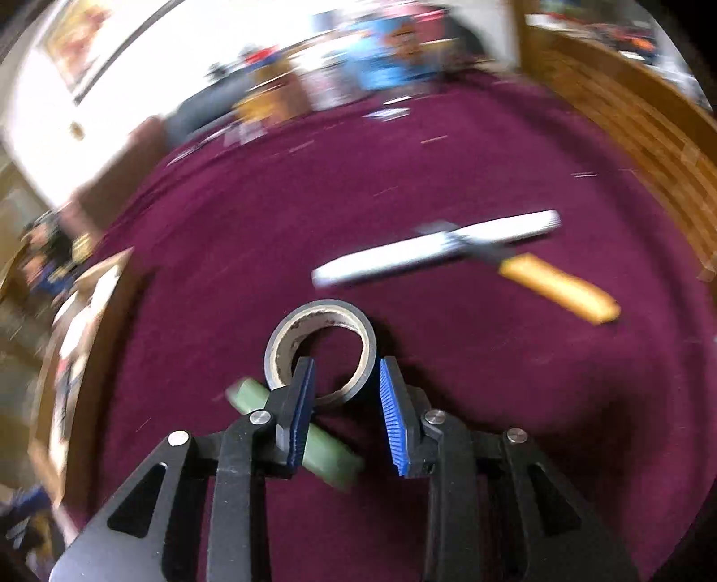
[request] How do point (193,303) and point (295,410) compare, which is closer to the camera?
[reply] Point (295,410).
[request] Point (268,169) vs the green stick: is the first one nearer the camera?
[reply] No.
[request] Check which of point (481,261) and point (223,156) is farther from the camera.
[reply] Point (223,156).
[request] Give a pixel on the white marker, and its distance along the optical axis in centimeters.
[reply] (404,255), 15 centimetres
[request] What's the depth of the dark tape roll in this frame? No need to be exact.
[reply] 14 centimetres.
